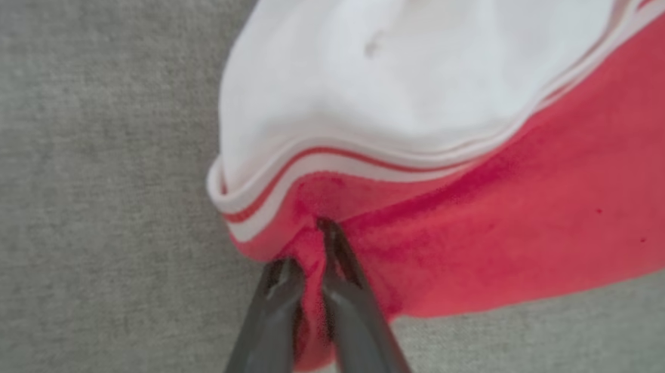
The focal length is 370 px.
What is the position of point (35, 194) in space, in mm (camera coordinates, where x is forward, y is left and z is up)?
(80, 68, -2)

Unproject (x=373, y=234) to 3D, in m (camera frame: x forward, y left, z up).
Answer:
(0.092, -0.010, -0.012)

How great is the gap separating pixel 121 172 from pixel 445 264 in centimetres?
8.3

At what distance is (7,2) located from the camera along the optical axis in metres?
0.074

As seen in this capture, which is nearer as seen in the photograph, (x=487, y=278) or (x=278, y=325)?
(x=278, y=325)

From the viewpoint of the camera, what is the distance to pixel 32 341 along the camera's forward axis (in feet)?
0.272

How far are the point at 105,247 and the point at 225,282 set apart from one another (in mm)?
29

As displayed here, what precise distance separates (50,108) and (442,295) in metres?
0.106

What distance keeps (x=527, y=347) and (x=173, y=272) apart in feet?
0.338

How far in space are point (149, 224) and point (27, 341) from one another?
0.133 ft

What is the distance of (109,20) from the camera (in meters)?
0.078

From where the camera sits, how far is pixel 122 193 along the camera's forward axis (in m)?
0.083

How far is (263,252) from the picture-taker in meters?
0.084

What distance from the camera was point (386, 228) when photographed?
0.302 ft

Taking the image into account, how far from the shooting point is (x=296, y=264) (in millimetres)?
81

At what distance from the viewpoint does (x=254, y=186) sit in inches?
3.13

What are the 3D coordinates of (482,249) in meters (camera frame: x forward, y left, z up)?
(0.099, -0.039, -0.017)

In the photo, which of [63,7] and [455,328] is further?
[455,328]

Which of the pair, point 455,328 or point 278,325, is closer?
point 278,325

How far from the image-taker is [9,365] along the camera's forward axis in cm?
8.2
